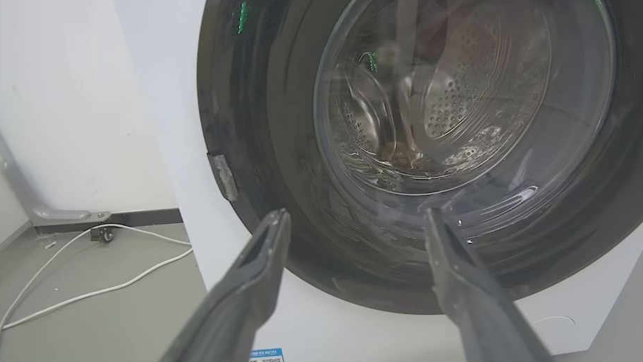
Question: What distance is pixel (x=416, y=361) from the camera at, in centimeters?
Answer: Approximately 54.3cm.

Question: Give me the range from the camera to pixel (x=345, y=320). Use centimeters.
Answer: It's 48.9cm away.

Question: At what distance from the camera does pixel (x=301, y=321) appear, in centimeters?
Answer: Close to 48.7cm.

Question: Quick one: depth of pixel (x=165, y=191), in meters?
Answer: Approximately 1.071m.

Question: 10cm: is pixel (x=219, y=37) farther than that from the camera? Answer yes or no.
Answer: yes

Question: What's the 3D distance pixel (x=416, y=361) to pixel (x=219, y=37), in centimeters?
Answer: Best guess: 54.2cm.

